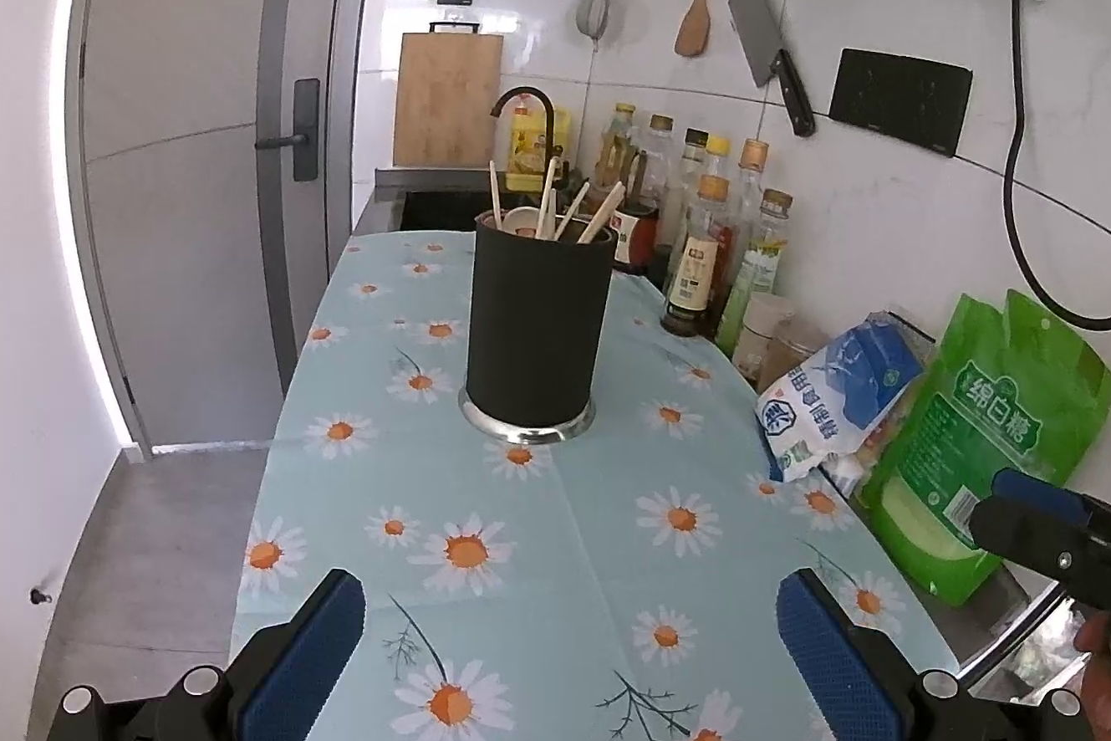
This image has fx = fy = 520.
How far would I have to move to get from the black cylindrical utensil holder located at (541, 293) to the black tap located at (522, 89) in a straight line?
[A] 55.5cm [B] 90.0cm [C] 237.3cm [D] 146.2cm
[B]
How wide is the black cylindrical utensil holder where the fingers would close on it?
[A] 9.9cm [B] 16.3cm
[A]
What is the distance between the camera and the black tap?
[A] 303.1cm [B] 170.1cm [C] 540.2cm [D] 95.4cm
[D]
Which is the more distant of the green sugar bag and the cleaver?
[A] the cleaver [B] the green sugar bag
[A]
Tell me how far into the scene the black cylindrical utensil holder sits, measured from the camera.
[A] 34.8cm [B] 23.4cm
[A]
